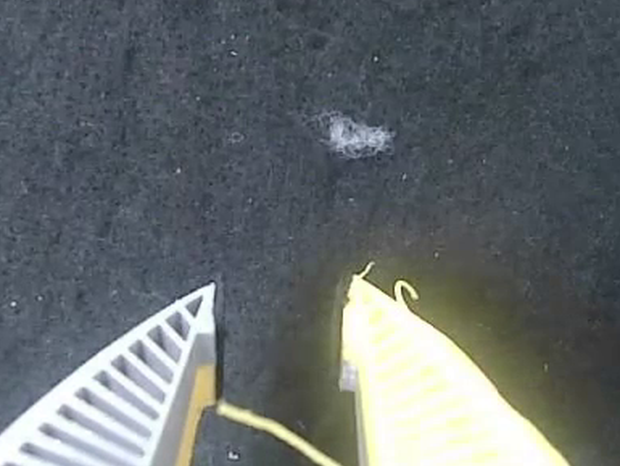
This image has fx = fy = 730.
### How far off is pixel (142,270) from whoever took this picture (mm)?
155 millimeters

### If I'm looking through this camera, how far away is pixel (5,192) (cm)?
16 centimeters

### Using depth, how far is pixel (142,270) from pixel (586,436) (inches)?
4 inches

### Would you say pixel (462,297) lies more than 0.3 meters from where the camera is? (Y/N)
N

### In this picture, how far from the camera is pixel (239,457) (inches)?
6 inches

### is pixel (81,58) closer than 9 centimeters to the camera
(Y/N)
N

